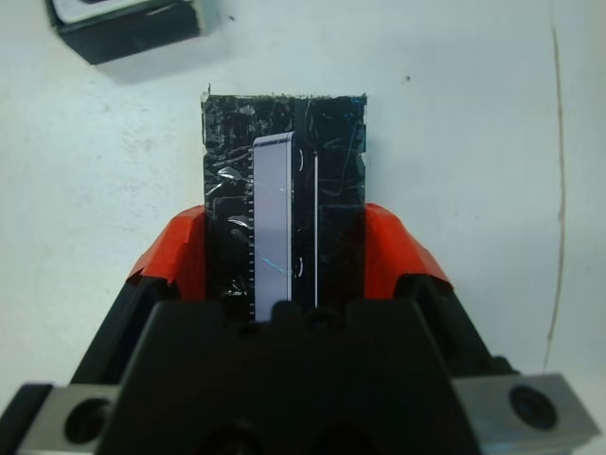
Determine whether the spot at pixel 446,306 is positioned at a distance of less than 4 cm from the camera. No.
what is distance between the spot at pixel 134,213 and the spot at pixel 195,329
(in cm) 9.2 cm.
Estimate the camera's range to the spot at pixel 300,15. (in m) 0.122 m.
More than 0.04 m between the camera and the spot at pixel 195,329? Yes.
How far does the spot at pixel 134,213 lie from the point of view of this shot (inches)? 5.0 in.
